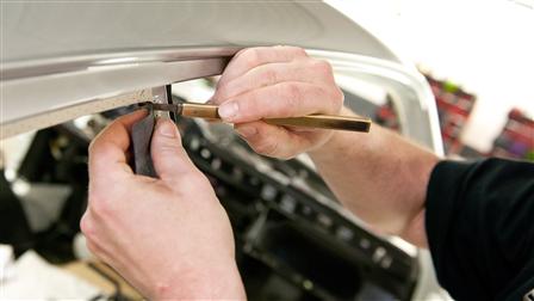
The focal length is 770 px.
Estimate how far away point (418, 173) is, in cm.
79.7
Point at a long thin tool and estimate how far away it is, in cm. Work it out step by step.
Location: (287, 122)
Edge pixels: (149, 103), (368, 127)
Apparent span = sqrt((368 - 149)^2 + (127 - 103)^2) = 220 px
True span ≈ 16.0 cm
Distance = focal length * true span / apparent span = 770 * 16.0 / 220 = 56.0 cm
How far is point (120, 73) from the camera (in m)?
0.47
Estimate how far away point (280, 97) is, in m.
0.54
